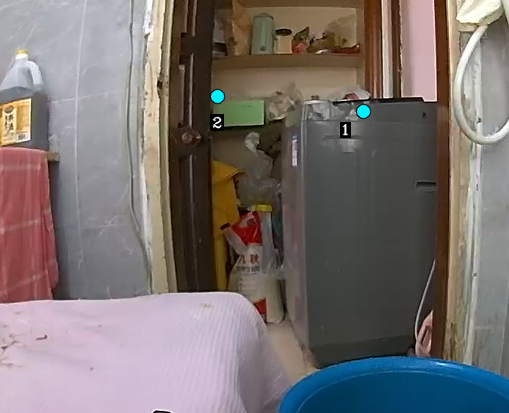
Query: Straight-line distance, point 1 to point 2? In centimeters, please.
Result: 110cm
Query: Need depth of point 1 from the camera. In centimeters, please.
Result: 128cm
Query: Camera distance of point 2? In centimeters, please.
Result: 220cm
